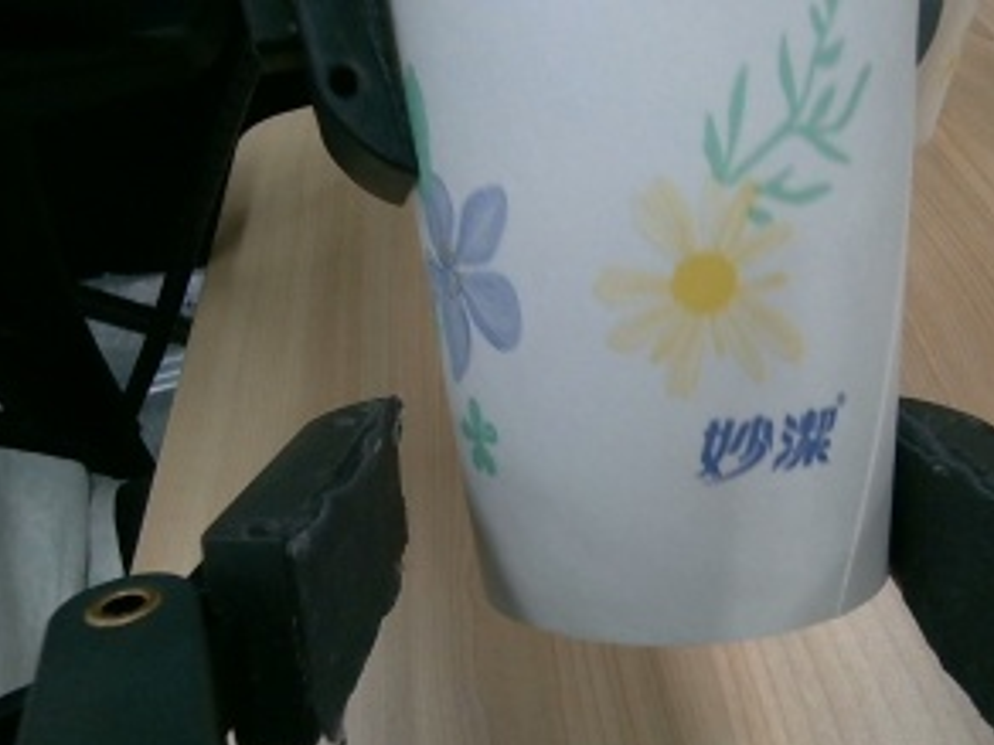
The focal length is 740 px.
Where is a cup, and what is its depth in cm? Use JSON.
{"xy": [665, 141], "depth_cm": 6.2}
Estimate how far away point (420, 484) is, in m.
0.249
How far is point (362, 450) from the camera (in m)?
0.088
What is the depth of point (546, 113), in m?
0.074
